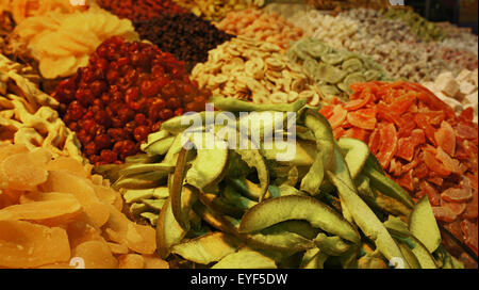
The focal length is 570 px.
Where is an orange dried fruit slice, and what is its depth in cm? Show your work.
Position in the image: (79, 193)
Opposite edges: (49, 172), (108, 216)
Size in pixels = sqrt((108 - 49)^2 + (216 - 172)^2) = 74 px
Physical size: about 8.4 cm
Distance from the camera = focal length * physical size / size in pixels = 570 * 8.4 / 74 = 64.7 cm
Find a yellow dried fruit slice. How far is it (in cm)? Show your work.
Position in the image: (96, 255)
Opposite edges: (75, 247), (117, 262)
Size in pixels = sqrt((117 - 75)^2 + (262 - 247)^2) = 45 px
Physical size: about 4.6 cm
Distance from the camera = focal length * physical size / size in pixels = 570 * 4.6 / 45 = 58.3 cm
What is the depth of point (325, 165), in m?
0.669
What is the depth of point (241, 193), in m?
0.655
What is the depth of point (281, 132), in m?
0.709
